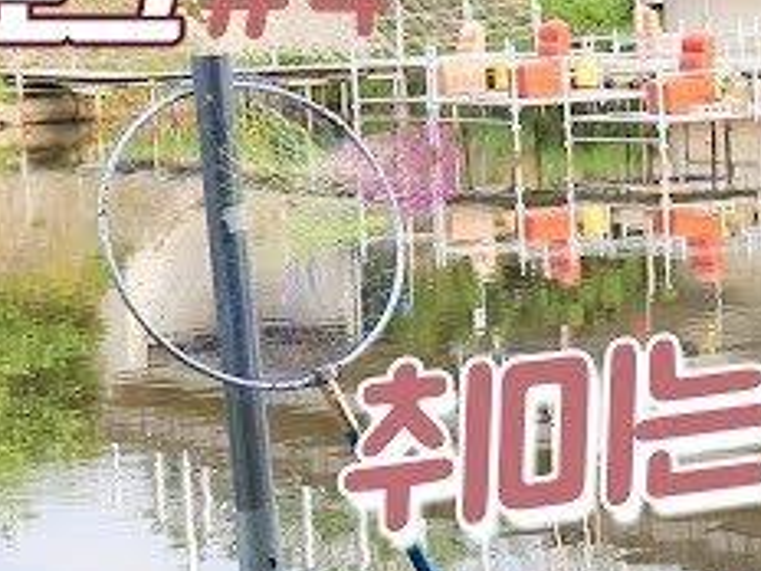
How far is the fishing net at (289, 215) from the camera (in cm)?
280.1
